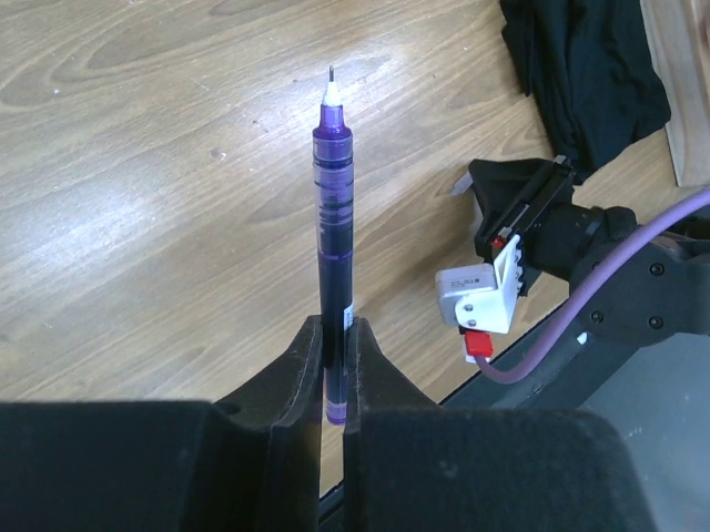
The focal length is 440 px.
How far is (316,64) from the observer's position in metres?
0.358

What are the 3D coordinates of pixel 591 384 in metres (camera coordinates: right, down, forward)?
(0.284, 0.137, 0.522)

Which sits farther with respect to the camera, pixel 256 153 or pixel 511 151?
pixel 511 151

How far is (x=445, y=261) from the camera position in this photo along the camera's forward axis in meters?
0.425

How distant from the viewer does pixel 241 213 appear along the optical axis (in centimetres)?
34.5

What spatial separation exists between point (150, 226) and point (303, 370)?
10.68 inches

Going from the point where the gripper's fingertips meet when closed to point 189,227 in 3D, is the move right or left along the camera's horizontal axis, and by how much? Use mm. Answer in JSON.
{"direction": "left", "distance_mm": 123}

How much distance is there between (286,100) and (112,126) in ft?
0.427

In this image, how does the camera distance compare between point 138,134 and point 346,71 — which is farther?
point 346,71

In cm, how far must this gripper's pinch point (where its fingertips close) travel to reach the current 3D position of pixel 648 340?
17.8

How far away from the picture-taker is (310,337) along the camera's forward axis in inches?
4.71

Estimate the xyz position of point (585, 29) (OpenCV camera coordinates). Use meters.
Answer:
(0.215, -0.229, 0.407)

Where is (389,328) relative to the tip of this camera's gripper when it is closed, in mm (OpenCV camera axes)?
(36, 35, 258)

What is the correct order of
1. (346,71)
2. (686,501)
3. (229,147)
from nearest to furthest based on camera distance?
(229,147) < (346,71) < (686,501)

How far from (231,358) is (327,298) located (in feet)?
0.834

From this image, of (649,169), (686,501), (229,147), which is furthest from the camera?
(686,501)

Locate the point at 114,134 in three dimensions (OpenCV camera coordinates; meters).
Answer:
(-0.173, -0.097, 0.306)

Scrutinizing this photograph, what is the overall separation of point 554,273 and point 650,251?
104mm

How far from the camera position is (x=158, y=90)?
31.4cm

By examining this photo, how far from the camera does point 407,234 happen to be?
15.99 inches

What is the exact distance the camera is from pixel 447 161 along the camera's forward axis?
0.416 m

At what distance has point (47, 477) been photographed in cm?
3.0

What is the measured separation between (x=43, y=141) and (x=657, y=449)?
0.762m

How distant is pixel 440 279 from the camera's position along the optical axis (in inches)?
12.33

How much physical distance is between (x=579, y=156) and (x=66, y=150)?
464 millimetres

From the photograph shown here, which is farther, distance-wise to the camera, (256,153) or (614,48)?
(614,48)

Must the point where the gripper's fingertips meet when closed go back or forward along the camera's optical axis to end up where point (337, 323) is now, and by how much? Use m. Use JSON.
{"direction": "back", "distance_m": 0.020}
